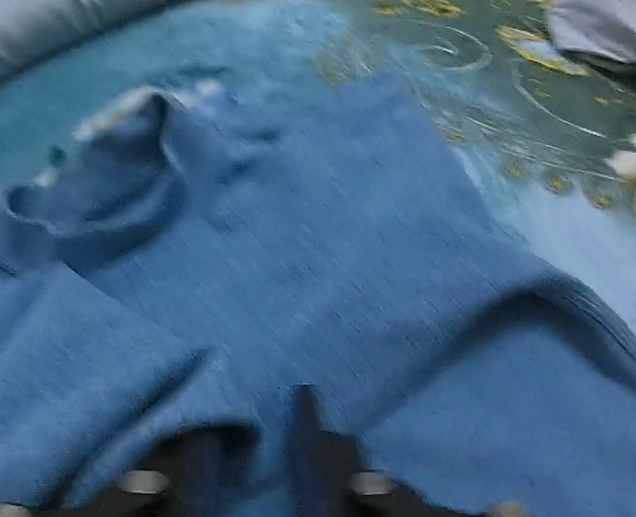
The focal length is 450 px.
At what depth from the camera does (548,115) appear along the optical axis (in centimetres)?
25.8

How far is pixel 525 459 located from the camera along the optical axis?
0.426 feet

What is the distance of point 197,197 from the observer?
19.1 cm

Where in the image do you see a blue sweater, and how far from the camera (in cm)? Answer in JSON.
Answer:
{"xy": [317, 277], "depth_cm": 15.5}

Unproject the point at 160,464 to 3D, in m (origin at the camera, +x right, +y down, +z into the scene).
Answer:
(-0.032, 0.044, 0.083)

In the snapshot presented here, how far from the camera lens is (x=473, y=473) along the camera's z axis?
12.8 cm

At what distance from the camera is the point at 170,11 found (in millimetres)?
354

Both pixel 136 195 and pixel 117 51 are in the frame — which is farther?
pixel 117 51

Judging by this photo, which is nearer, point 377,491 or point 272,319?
point 377,491

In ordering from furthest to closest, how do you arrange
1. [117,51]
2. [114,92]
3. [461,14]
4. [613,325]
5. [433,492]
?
[461,14] > [117,51] > [114,92] > [613,325] > [433,492]

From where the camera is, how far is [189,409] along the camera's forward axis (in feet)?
0.34

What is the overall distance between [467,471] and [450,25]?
13.52 inches

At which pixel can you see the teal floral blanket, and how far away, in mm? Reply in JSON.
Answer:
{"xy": [572, 116], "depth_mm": 259}

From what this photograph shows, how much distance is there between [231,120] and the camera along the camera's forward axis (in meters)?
0.24

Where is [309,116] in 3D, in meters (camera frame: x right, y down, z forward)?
(-0.003, -0.068, 0.205)

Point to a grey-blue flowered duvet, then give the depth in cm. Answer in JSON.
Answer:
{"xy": [25, 7], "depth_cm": 28.3}

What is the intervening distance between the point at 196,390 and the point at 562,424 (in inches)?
5.01

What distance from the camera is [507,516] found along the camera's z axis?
6.6 centimetres

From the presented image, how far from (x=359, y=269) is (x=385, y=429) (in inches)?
2.14

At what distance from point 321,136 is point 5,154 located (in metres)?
0.21
